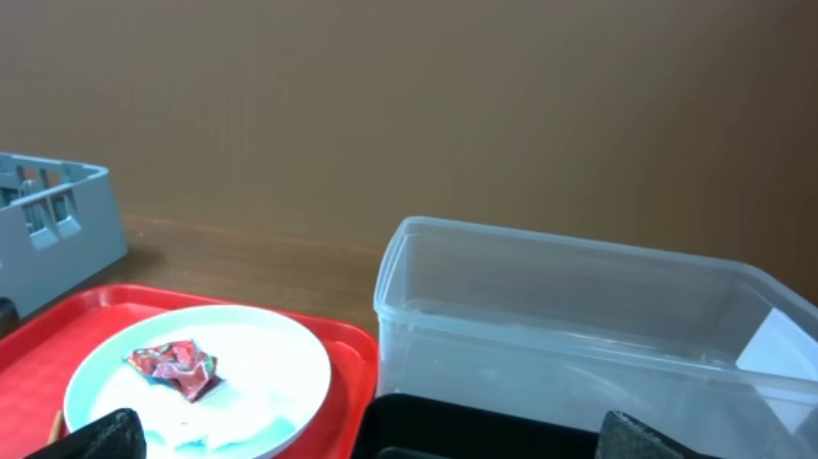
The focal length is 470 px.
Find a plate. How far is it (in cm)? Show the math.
Pixel: (260, 407)
Edge pixels: (81, 365), (318, 409)
Apparent span = sqrt((318 - 81)^2 + (409 - 365)^2) = 241 px
Physical span ≈ 18.1 cm
Distance from the camera = focal length * physical span / apparent span = 470 * 18.1 / 241 = 35.3 cm
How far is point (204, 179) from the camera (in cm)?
64.4
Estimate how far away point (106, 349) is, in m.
0.367
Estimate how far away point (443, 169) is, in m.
0.582
